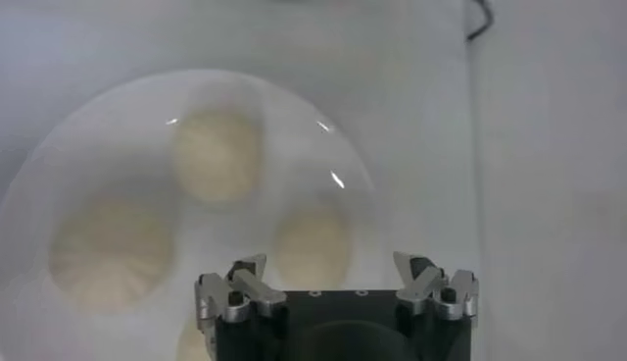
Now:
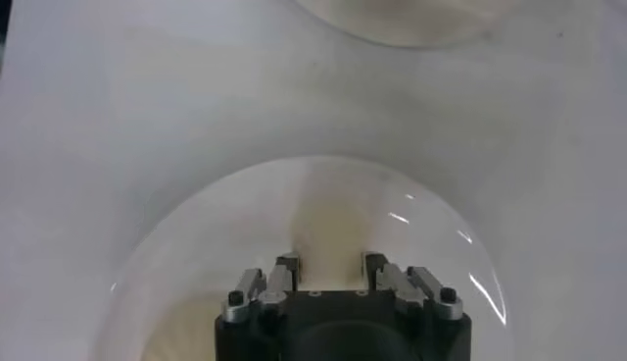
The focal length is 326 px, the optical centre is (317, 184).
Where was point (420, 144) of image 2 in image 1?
[289, 72]
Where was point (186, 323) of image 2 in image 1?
[97, 226]
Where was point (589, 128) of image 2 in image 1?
[405, 64]
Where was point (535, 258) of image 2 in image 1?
[384, 156]
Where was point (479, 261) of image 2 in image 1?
[344, 154]
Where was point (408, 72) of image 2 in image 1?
[272, 17]
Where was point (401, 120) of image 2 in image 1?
[271, 53]
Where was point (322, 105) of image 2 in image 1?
[205, 38]
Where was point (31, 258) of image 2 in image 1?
out of view
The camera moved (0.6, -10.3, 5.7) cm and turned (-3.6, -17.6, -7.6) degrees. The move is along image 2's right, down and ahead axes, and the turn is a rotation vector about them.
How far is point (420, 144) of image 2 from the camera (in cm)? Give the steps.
In image 1: (289, 72)
Lens distortion: small
Corrected for the turn = (289, 72) rotated by (3.6, 17.6, 7.6) degrees = (408, 49)
Disparity in y = 49 - 144 = -95 px
Pixels from centre = 49 - 184 = -135 px
Depth = (focal length · move down - pixels from centre · move ahead) / disparity = (326 · (-10.3) - (-135) · 5.7) / (-95) = (-3357.8 - (-769.5)) / (-95) = -2588.3 / (-95) = 27.2 cm
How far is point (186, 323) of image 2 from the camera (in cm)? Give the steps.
In image 1: (97, 226)
Lens distortion: small
Corrected for the turn = (97, 226) rotated by (3.6, 17.6, 7.6) degrees = (220, 182)
Disparity in y = 182 - 323 = -141 px
Pixels from centre = 182 - 184 = -2 px
Depth = (focal length · move down - pixels from centre · move ahead) / disparity = (326 · (-10.3) - (-2) · 5.7) / (-141) = (-3357.8 - (-11.4)) / (-141) = -3346.4 / (-141) = 23.7 cm
